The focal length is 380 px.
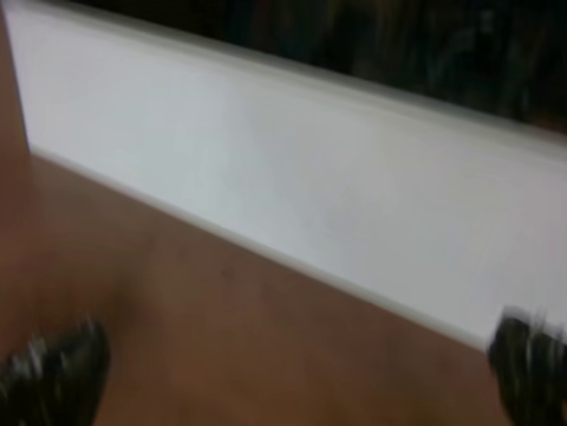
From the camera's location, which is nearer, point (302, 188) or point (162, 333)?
point (162, 333)

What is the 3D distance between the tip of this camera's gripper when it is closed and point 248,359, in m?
0.528

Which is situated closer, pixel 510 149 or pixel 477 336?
pixel 510 149

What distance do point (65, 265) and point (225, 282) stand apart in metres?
0.288

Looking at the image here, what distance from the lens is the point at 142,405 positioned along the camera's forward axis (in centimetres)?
50.3

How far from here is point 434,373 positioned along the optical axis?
1.987ft

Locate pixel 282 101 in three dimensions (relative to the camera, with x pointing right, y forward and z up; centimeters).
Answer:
(-0.1, 68.3, 19.9)

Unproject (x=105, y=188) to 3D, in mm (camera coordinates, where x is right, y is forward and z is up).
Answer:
(-429, 934, 59)

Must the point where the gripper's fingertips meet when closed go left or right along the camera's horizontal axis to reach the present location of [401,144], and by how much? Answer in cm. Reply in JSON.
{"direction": "right", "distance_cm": 19.1}

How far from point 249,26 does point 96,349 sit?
2.410 ft

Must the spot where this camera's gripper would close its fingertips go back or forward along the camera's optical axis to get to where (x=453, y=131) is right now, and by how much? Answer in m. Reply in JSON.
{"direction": "forward", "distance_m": 0.484}

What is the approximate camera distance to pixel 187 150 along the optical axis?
83.2 centimetres

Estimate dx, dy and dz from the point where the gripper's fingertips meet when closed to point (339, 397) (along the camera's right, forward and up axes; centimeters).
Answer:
(7.9, 45.6, -23.1)

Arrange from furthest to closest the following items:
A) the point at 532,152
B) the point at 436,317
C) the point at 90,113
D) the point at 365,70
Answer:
the point at 90,113, the point at 436,317, the point at 365,70, the point at 532,152

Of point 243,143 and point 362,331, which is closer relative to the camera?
point 362,331

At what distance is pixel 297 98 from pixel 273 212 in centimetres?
24.0

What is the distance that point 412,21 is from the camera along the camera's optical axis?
1.970 ft

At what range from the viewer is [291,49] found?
70.3cm

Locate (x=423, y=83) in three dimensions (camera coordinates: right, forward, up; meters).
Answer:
(0.233, 0.628, 0.215)

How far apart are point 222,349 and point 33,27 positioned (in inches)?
33.30

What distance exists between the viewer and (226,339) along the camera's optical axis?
2.000ft

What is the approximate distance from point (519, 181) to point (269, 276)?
45.7 cm

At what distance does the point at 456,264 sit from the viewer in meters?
0.666

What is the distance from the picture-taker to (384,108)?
0.610 m

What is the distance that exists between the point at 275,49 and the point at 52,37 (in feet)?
1.762

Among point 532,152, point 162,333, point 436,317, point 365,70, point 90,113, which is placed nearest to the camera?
point 532,152

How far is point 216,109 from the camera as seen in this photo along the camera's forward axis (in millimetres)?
753
